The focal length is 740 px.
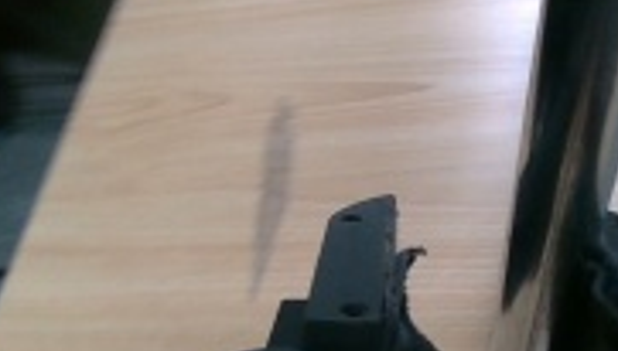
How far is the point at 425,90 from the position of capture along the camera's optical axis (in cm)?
26.6

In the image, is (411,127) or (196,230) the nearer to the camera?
(196,230)

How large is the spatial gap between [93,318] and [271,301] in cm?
4.7

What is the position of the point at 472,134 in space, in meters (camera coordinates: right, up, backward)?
(0.055, 0.013, -0.244)

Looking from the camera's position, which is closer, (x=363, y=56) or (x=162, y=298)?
(x=162, y=298)

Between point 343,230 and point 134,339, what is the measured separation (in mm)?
111

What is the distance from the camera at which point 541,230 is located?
0.273 feet

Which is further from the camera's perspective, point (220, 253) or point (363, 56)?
point (363, 56)

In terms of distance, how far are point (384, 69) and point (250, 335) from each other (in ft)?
0.411

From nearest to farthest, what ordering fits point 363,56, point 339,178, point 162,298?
1. point 162,298
2. point 339,178
3. point 363,56

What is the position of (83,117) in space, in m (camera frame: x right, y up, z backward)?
(-0.077, 0.019, -0.273)

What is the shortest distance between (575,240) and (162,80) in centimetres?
22.3

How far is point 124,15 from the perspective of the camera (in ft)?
1.069

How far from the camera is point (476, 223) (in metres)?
0.213

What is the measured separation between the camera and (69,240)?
0.741 feet

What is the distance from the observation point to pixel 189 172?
0.245m

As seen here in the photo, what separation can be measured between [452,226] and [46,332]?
0.114 m

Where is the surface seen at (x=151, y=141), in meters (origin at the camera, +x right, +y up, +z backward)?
(-0.051, 0.011, -0.259)

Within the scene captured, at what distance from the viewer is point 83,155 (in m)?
0.256

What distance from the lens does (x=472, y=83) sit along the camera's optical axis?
0.874 feet

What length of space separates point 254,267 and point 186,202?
3.7 centimetres

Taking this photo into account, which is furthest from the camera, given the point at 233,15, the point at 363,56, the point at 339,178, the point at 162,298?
the point at 233,15

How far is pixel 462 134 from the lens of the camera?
24.5 cm
